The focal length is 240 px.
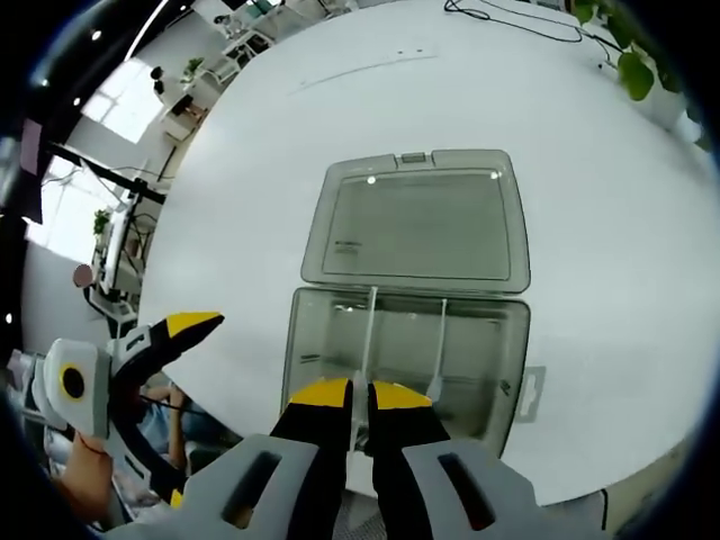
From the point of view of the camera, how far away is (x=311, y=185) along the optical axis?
25.3 centimetres

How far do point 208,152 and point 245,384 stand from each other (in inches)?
20.56

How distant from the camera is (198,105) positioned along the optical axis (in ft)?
8.755

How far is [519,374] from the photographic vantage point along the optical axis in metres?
0.105

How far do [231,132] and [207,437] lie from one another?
40.36 inches

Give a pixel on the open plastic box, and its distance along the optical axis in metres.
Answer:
(295, 349), 0.167 metres

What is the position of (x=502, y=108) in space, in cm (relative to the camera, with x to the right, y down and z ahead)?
(15.8, -18.7, 18.2)

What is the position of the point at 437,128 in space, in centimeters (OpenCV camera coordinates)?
(8.0, -15.4, 20.7)

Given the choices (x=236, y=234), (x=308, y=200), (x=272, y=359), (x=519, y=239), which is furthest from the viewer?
(x=236, y=234)

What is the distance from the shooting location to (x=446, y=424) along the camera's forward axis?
5.81 inches

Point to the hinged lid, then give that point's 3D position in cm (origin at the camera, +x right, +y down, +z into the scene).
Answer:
(416, 225), at (4.1, -3.7, 17.1)

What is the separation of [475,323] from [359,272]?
0.309ft

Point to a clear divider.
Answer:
(367,338)

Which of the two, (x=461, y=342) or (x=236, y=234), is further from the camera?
(x=236, y=234)

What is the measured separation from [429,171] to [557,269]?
13.2cm

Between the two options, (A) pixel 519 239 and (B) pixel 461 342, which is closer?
(A) pixel 519 239

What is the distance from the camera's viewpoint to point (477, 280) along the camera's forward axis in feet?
0.463

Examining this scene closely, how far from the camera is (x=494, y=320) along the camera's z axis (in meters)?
0.153

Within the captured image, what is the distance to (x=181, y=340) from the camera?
135 mm

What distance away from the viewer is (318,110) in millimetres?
290
